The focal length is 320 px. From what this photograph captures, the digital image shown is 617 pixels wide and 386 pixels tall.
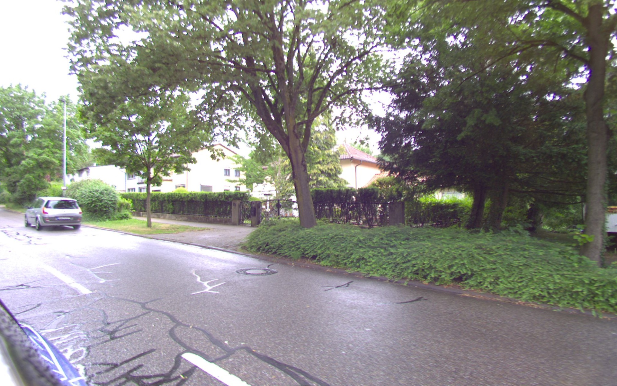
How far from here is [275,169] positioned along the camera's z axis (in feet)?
88.0

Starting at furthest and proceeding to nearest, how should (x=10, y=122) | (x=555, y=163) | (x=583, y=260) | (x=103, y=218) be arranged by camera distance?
(x=10, y=122) > (x=103, y=218) > (x=555, y=163) > (x=583, y=260)

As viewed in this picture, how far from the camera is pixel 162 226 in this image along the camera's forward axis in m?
17.8

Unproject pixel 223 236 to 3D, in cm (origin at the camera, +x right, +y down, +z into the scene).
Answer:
(-339, 184, 1360)

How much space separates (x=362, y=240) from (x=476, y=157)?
462 centimetres

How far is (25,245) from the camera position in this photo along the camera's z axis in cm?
1060

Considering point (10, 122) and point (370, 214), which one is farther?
point (10, 122)

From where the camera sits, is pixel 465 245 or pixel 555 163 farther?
pixel 555 163

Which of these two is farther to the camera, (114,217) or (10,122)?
(10,122)

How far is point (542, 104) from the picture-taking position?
980cm

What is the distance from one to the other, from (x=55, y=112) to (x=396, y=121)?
41.1 metres

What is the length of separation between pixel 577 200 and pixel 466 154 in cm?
571

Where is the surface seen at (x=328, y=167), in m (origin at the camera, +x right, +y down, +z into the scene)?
(1.62, -1.55, 20.82)

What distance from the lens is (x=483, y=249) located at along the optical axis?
6.30 meters

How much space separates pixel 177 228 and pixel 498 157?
14.7m

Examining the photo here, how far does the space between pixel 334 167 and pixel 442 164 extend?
10.6m

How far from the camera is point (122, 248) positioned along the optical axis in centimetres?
1024

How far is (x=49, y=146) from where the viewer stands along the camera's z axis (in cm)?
3286

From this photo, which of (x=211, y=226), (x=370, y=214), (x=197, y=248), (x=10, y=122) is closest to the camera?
(x=197, y=248)

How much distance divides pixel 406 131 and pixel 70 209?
14.9m

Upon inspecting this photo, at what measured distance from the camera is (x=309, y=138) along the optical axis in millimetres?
10644

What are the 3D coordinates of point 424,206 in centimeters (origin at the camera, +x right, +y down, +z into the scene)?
(536, 62, 1425)

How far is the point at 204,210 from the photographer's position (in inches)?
789
